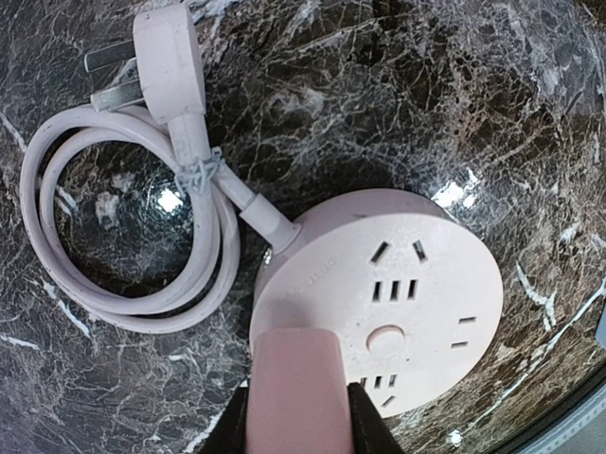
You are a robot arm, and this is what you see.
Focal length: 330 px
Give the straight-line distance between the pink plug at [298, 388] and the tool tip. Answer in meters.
0.022 m

